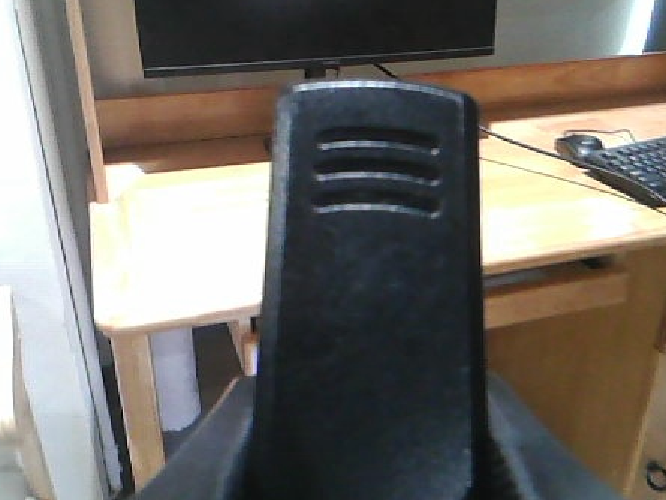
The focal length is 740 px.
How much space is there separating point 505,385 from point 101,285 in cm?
76.0

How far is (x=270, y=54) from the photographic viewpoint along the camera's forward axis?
1034 mm

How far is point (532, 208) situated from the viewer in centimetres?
99.7

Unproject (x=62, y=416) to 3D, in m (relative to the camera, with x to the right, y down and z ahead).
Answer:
(-0.398, 0.246, 1.117)

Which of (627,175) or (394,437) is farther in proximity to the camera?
(627,175)

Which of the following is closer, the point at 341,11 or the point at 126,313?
the point at 126,313

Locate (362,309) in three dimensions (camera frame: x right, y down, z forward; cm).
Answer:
(0.4, 0.8, 10.5)

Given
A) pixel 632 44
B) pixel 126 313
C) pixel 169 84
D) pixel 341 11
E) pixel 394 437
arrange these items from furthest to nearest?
pixel 632 44
pixel 169 84
pixel 341 11
pixel 126 313
pixel 394 437

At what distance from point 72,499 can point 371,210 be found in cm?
122.5

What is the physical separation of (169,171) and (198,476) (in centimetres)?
105.9

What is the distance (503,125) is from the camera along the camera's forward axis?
4.312ft

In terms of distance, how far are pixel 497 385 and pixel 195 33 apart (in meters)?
0.964

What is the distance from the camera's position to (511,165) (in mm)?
1143

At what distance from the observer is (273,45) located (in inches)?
40.56

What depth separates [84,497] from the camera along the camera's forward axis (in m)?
1.202

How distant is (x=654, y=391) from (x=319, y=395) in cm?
116.8

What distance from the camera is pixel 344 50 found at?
1063 millimetres

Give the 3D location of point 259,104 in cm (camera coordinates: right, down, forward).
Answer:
(-12.3, -24.6, 124.6)

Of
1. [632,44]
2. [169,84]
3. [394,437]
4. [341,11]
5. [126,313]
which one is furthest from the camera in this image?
[632,44]

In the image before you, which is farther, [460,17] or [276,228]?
[460,17]

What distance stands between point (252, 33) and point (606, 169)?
1.783 feet

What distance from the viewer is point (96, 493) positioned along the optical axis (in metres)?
1.225

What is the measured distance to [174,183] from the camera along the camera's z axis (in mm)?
1070
